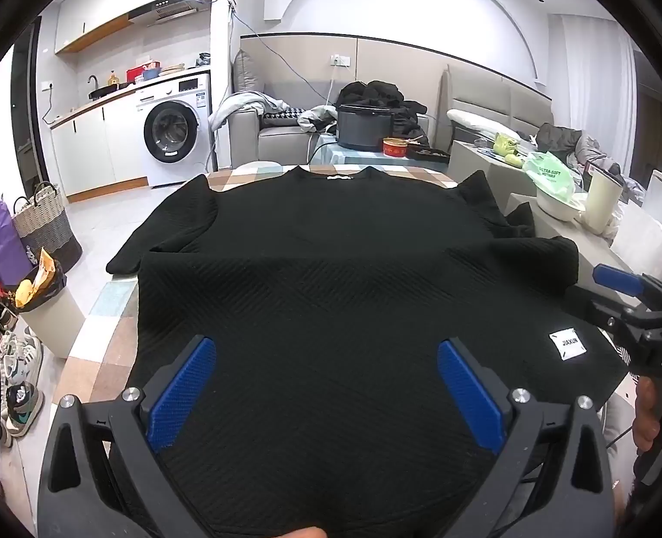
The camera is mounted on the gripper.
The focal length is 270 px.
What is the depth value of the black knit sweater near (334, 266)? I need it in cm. around 31.5 centimetres
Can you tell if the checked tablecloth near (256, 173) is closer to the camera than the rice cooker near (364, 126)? yep
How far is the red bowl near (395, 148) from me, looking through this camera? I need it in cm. around 120.7 centimetres
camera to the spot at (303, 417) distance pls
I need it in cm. around 19.6 centimetres
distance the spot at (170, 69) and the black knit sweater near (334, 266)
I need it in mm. around 2421 millimetres
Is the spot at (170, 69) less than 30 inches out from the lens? nope
